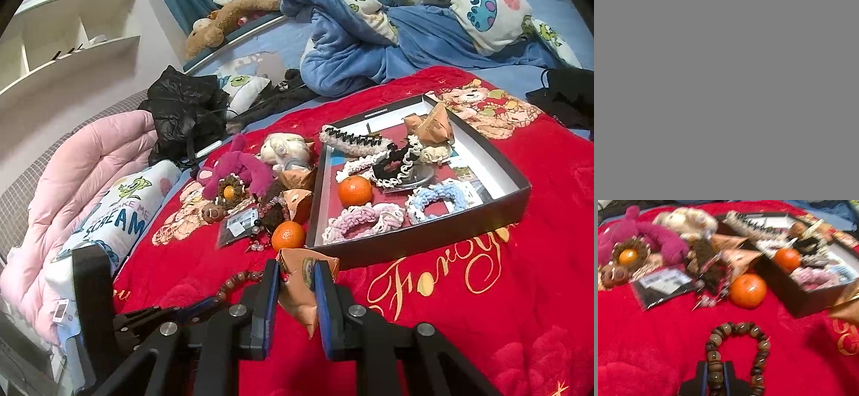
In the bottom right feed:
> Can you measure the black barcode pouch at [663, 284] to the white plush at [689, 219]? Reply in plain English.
About 14 cm, straight-line.
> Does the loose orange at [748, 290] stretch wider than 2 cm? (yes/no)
yes
